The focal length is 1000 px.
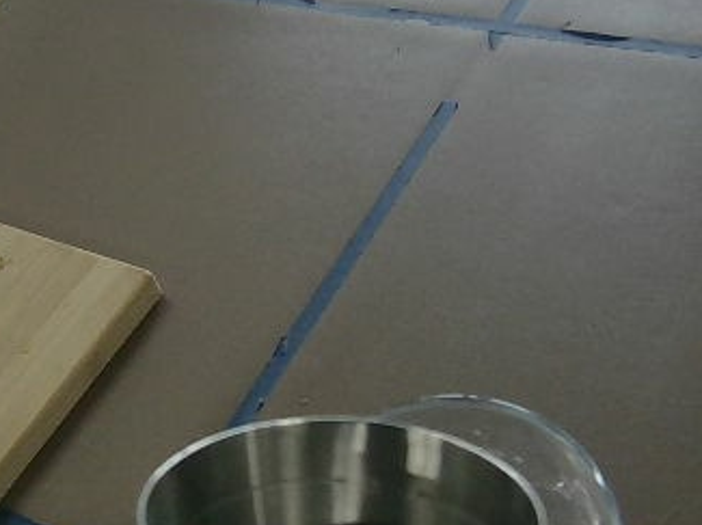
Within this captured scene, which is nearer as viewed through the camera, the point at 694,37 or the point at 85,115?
the point at 694,37

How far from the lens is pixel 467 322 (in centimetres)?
47.3

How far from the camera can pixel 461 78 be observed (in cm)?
59.5

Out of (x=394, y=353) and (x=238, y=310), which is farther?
(x=238, y=310)

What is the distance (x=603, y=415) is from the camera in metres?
0.428

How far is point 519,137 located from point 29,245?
0.272 metres

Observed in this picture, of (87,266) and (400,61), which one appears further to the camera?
(400,61)

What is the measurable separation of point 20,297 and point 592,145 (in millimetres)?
308

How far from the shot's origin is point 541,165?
0.535 metres

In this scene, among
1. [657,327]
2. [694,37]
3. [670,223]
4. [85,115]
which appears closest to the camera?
[657,327]

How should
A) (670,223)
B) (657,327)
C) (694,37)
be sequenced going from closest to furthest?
1. (657,327)
2. (670,223)
3. (694,37)

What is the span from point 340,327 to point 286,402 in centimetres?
4.8

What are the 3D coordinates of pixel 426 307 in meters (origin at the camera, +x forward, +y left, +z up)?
(0.483, -0.036, -0.022)

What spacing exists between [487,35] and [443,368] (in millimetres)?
246

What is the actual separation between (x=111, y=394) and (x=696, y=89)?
34.2 centimetres

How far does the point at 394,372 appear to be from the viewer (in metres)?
0.460

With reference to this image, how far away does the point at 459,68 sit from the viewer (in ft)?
1.975

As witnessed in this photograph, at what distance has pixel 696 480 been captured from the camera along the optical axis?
1.316ft

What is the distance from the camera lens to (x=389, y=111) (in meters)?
0.587

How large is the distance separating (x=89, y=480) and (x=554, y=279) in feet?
0.770

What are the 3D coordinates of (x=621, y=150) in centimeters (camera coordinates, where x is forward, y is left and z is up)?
(53.2, -13.7, 5.7)

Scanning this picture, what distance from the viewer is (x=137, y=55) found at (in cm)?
67.4

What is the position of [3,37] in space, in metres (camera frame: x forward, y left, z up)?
(0.725, 0.255, 0.165)
